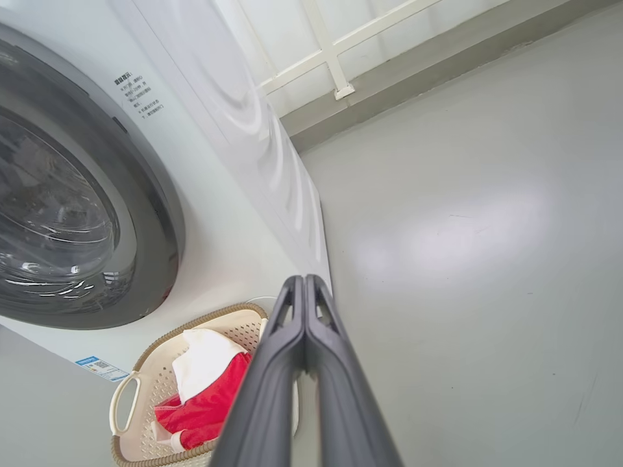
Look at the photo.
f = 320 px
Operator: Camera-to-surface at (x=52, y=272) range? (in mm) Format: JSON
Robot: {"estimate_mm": 532}
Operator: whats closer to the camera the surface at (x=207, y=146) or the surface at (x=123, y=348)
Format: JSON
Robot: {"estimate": "surface at (x=207, y=146)"}
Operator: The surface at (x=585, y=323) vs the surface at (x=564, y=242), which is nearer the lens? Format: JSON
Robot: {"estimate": "surface at (x=585, y=323)"}
